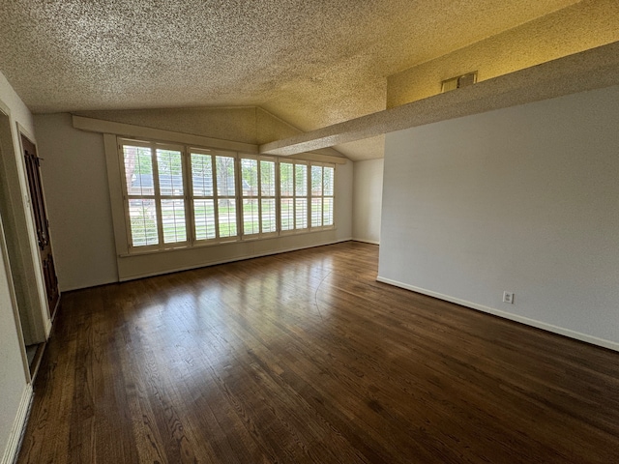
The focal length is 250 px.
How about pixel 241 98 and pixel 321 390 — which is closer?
pixel 321 390

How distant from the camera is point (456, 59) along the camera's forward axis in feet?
9.64

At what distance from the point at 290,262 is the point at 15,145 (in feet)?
13.4

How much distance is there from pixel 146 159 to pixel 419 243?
446cm

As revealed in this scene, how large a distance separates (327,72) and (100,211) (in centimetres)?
390

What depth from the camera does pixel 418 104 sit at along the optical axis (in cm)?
281

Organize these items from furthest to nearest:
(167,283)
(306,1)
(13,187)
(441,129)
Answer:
(167,283), (441,129), (13,187), (306,1)

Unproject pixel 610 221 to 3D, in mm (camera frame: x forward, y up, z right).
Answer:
(2238, 90, 2679)

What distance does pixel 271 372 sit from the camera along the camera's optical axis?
1.99 m

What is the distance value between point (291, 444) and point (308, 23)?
10.1 ft

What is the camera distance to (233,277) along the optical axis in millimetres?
4301

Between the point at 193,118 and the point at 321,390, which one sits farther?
the point at 193,118

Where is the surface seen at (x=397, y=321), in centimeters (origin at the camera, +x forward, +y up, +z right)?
(283, -101, 98)

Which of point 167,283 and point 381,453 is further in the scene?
point 167,283

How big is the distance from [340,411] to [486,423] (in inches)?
34.6

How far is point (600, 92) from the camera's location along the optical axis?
7.25 feet

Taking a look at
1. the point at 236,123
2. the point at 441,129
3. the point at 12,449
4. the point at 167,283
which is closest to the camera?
the point at 12,449

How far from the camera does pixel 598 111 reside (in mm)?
2229

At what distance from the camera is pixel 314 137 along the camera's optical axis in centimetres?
412

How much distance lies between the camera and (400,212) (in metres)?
3.78

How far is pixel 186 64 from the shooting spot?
7.98 ft

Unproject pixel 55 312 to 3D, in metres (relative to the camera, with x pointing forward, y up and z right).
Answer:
(2.98, -0.96, -3.01)

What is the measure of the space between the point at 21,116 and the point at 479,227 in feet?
17.1
